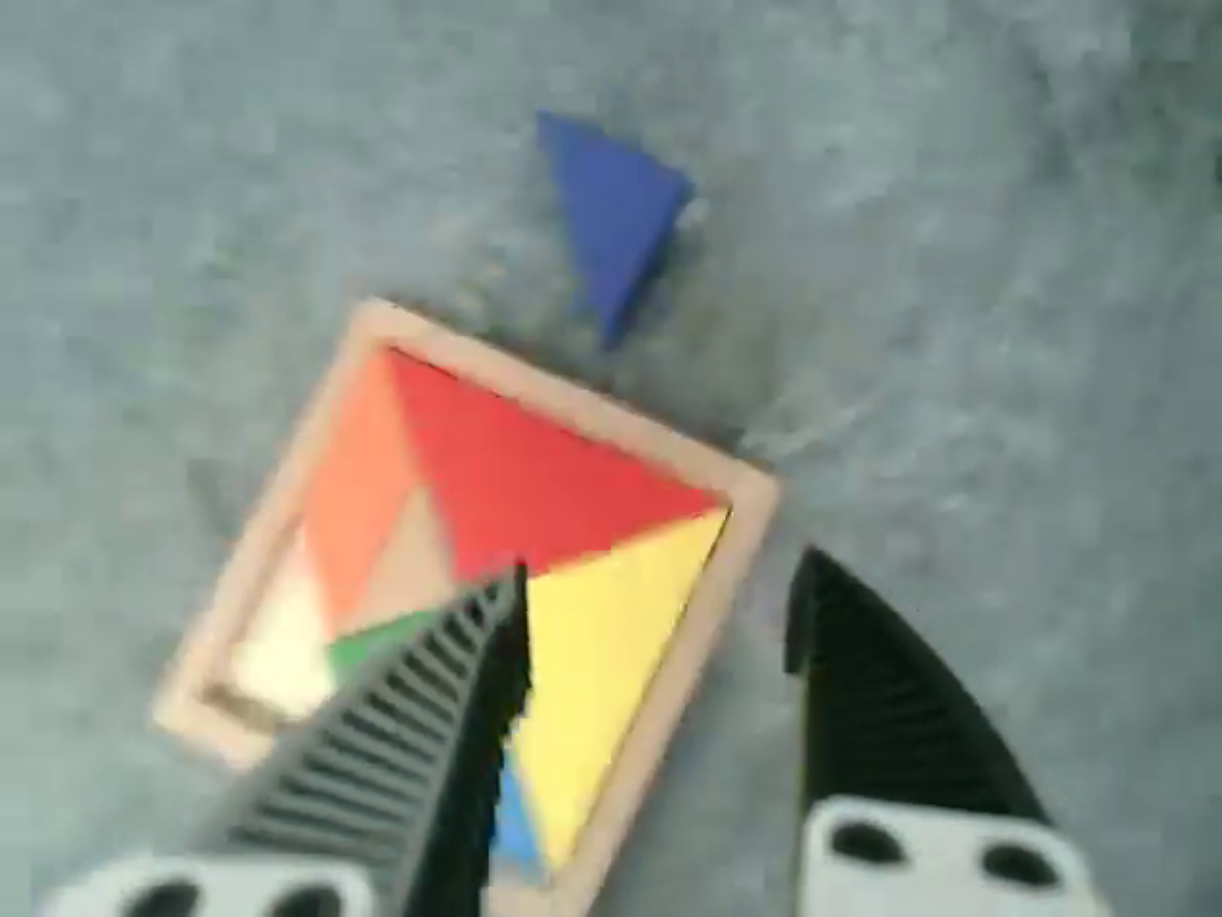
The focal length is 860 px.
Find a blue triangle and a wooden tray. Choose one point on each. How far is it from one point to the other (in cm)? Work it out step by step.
Blue triangle: pixel (611, 201), depth ≈ 23.0 cm
Wooden tray: pixel (749, 495), depth ≈ 21.5 cm
Gap across the image ≈ 8.5 cm
Depth gap = 23.0 - 21.5 = 1.5 cm
Straight-line distance = sqrt(gap across the image^2 + depth gap^2) = sqrt(8.5^2 + 1.5^2) = 8.6 cm
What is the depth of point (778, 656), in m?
0.22
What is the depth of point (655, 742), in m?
0.21
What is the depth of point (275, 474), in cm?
23.9
